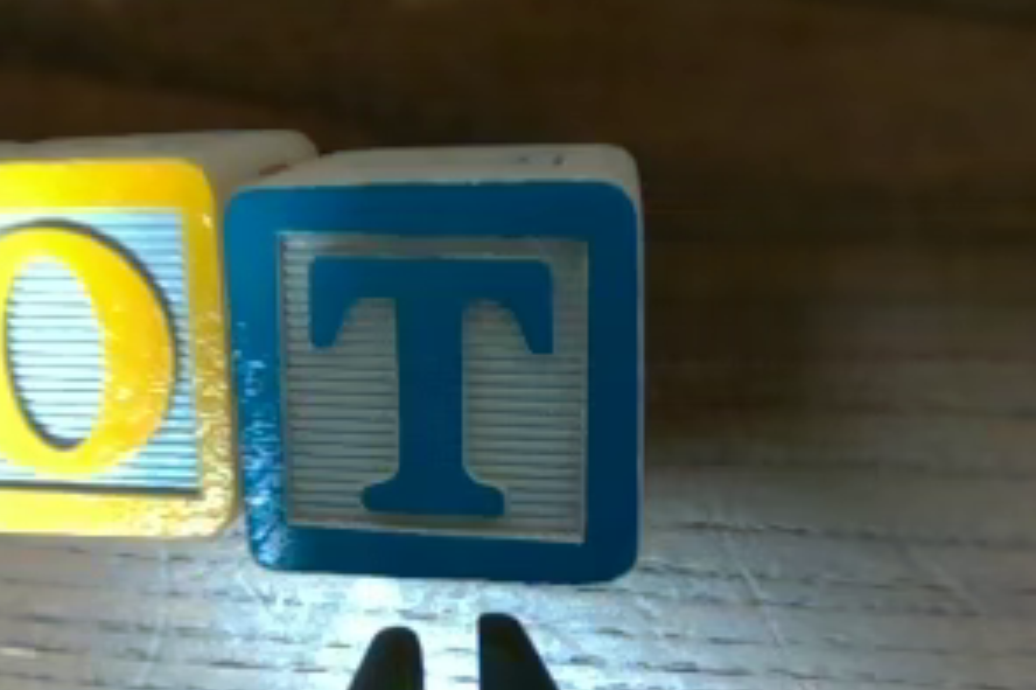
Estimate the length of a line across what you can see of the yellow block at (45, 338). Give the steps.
Real size ~ 3.0 cm
Opposite edges: (35, 161), (57, 531)
Size in pixels = sqrt((57 - 35)**2 + (531 - 161)**2) = 371 px
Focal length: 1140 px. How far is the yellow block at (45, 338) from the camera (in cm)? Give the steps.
Distance from the camera = focal length * real size / size in pixels = 1140 * 3.0 / 371 = 9.2 cm
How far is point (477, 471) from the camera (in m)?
0.083
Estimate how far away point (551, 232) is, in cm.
7.9
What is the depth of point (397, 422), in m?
0.083
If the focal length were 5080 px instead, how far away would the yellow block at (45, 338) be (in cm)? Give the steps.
Distance from the camera = focal length * real size / size in pixels = 5080 * 3.0 / 371 = 41.1 cm
